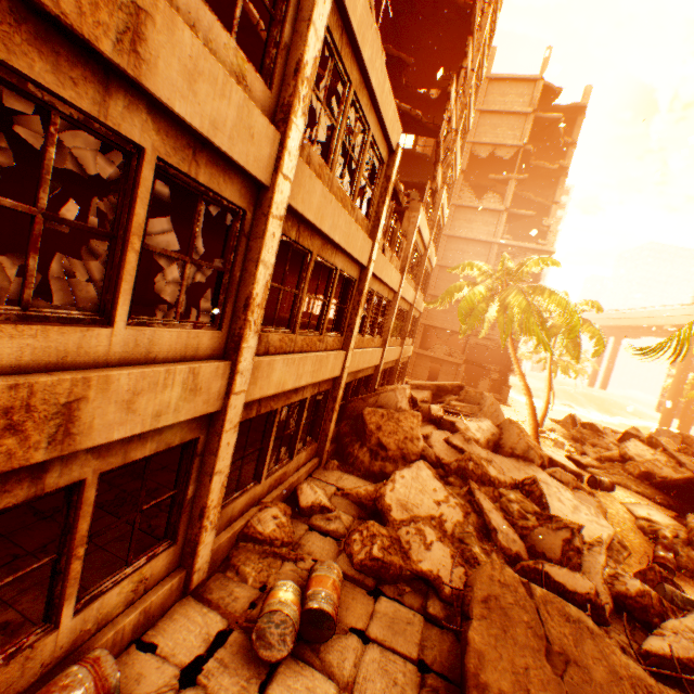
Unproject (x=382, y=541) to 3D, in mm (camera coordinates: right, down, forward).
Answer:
(662, 3655, 6516)

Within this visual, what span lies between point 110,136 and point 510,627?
698cm

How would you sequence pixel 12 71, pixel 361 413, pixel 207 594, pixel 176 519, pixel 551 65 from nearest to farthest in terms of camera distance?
pixel 12 71
pixel 176 519
pixel 207 594
pixel 361 413
pixel 551 65

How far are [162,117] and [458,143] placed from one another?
20230mm

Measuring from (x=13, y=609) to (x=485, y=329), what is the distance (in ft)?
80.2

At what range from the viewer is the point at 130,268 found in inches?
122

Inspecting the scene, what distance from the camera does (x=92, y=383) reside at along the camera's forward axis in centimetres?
292

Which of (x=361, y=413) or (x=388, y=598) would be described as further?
(x=361, y=413)

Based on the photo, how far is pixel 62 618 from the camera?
11.1ft

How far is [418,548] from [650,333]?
90.8 meters

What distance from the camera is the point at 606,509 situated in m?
12.6

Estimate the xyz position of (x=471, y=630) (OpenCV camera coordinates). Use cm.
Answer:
(159, 362, 443)

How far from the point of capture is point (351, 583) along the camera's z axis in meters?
6.03

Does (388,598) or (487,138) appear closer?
(388,598)

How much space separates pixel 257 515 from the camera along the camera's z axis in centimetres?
662

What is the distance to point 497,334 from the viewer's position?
113ft

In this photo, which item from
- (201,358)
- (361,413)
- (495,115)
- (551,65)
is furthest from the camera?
(495,115)

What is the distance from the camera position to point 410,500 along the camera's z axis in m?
7.64

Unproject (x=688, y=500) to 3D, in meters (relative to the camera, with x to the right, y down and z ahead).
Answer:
(14.26, 6.42, 14.51)

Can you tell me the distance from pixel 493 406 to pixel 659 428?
1710 centimetres

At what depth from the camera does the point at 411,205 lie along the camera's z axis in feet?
45.9

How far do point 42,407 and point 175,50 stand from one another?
3024 mm

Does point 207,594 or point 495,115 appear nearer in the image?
point 207,594
